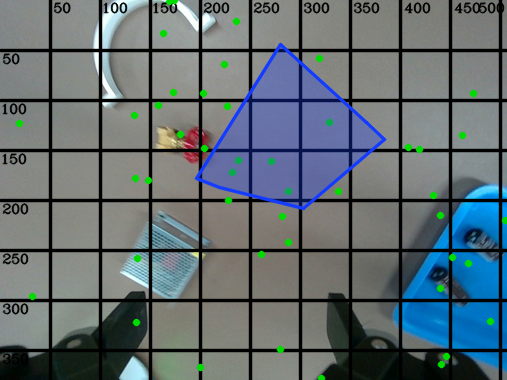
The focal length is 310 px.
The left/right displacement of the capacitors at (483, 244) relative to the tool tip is 0.339 meters right.
